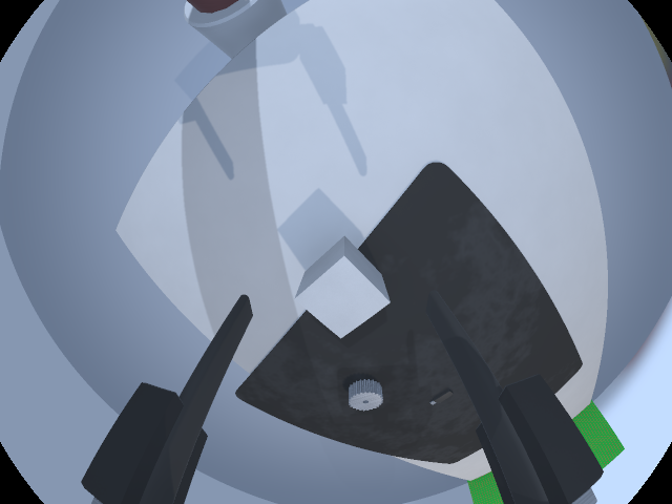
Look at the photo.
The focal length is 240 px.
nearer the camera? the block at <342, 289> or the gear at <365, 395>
The block.
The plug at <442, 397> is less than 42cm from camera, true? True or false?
True.
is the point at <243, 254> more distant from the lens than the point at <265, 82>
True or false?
True.
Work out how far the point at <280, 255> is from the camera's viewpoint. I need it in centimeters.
21.1cm.
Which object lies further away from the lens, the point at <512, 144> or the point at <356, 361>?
The point at <356, 361>.
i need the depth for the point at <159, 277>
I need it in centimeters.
22.6cm.
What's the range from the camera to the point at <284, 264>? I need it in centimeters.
21.3cm.
